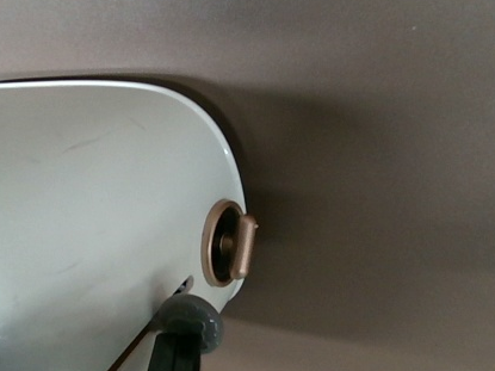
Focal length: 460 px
Roughly how long would you say the toaster button seen at x=243, y=247 is?
3.8 centimetres
Camera-to-toaster button seen at x=243, y=247 range?
20.6 centimetres
